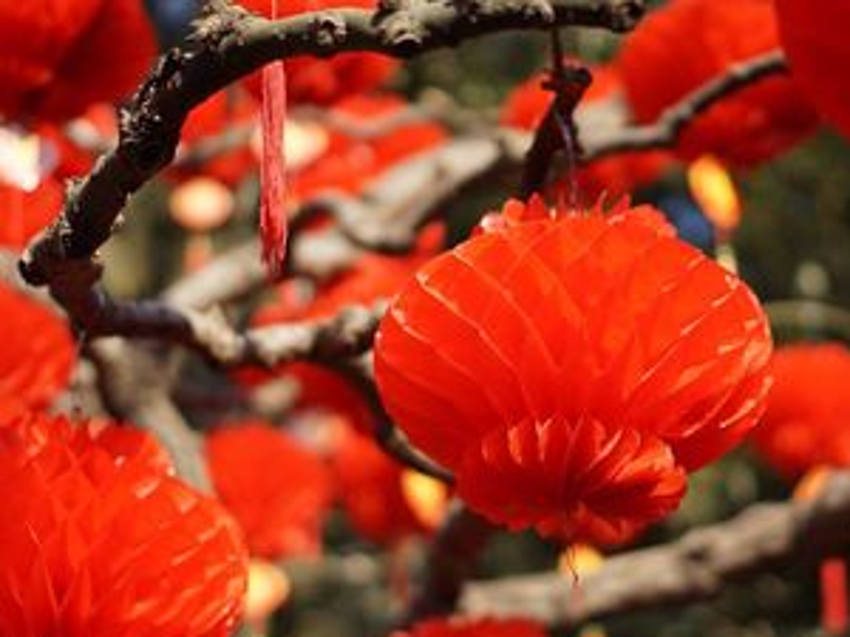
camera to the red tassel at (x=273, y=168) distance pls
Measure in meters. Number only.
1.81
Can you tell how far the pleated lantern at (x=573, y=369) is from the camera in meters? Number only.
1.84
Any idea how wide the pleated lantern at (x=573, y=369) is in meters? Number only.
0.23
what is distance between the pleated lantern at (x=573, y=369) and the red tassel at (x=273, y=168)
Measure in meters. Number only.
0.21
